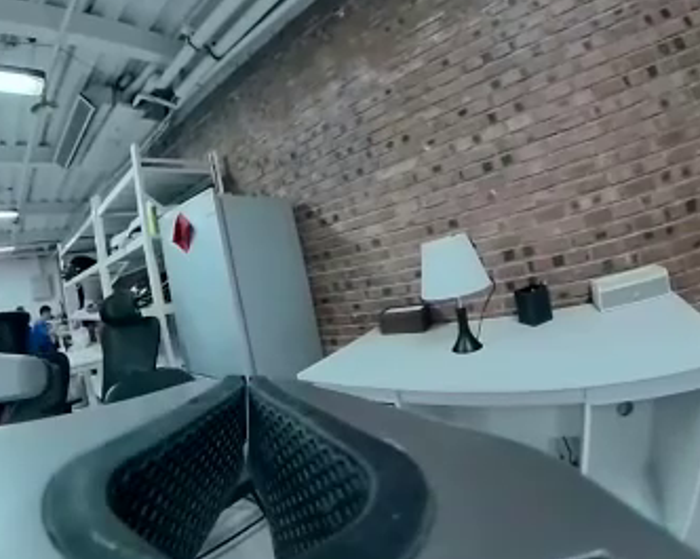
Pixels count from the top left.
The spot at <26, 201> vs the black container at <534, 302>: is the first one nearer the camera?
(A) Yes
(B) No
B
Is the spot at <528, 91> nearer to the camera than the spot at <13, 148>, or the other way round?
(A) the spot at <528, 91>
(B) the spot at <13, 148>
A
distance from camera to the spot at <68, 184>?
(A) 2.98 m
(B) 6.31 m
A
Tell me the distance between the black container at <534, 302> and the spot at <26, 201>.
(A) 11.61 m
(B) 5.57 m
B
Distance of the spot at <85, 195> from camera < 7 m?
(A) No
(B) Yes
B
